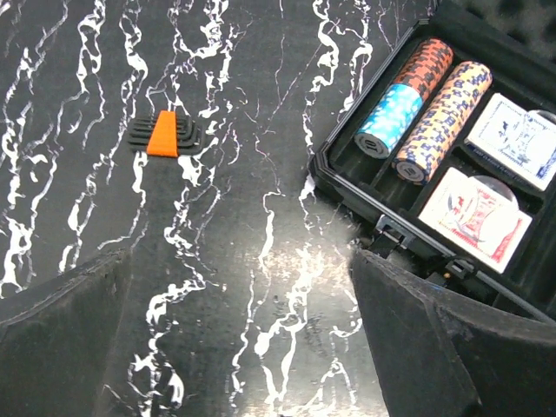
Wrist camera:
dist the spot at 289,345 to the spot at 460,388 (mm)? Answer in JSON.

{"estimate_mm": 293}

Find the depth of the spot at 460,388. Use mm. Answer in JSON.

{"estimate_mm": 80}

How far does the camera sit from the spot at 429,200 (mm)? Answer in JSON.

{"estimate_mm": 376}

